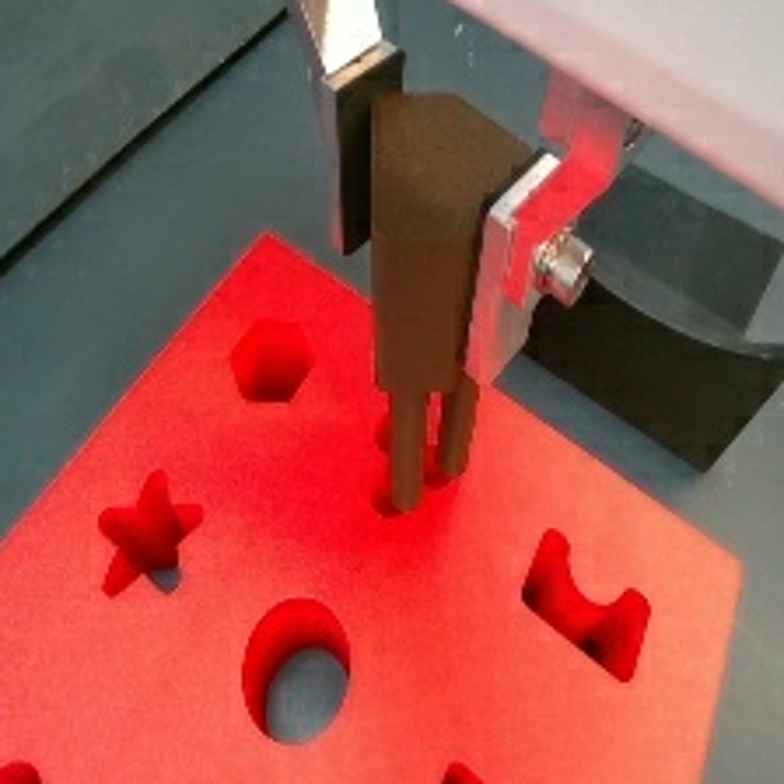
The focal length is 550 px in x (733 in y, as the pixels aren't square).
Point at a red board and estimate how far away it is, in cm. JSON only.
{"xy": [498, 680], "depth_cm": 18.0}
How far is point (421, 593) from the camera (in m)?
0.191
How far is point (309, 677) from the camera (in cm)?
21.9
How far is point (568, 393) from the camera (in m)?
0.289
